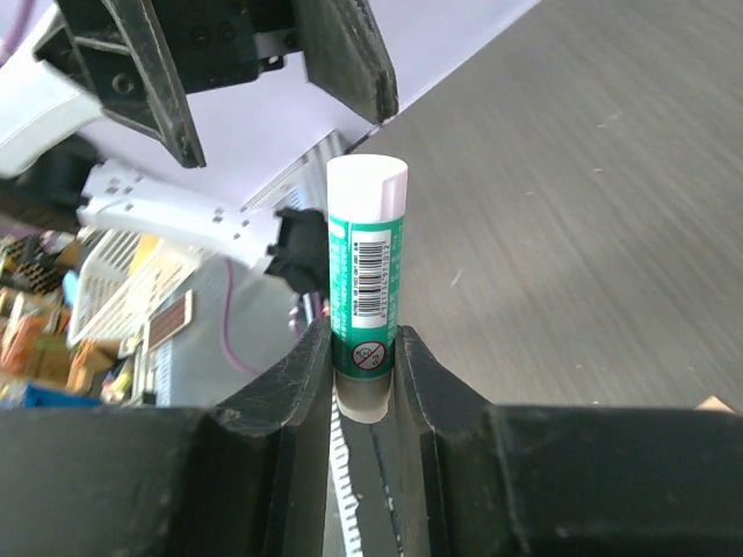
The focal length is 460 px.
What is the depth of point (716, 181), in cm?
40.0
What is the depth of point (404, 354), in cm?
11.2
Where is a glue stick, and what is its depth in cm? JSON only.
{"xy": [367, 185], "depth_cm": 10.3}
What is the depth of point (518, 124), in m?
0.558
